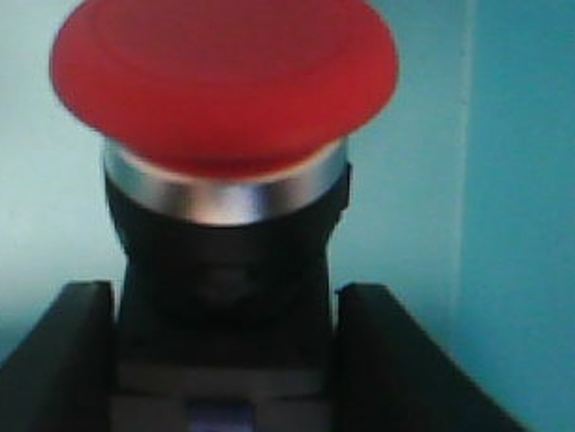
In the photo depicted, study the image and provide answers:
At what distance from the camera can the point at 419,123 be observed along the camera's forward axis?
0.725ft

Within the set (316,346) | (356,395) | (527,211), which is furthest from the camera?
(527,211)

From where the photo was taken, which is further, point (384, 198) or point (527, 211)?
point (384, 198)

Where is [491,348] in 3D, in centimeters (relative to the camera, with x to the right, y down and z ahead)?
(4.4, 2.8, 20.9)

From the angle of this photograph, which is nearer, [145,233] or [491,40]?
[145,233]

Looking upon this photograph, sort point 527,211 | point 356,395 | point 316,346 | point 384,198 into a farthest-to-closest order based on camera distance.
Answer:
point 384,198
point 527,211
point 316,346
point 356,395

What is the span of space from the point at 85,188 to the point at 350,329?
120mm

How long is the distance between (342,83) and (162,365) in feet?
0.127

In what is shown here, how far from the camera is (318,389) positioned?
109 millimetres

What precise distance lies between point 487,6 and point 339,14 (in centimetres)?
9.9

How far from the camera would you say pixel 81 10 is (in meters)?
0.112

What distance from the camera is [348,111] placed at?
0.346ft

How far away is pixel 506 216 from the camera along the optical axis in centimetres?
20.0

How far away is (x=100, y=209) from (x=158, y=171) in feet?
0.364

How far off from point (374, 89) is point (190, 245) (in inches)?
1.11

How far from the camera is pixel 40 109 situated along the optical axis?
0.670 feet

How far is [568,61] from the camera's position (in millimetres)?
176

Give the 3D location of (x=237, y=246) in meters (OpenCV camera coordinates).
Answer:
(-0.006, 0.004, 0.107)

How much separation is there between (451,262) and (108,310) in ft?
0.437

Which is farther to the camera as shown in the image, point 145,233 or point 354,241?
point 354,241

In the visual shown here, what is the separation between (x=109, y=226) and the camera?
0.696 ft

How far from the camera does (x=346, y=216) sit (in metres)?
0.222

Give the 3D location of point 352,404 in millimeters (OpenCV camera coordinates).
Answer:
(6, 18, 92)
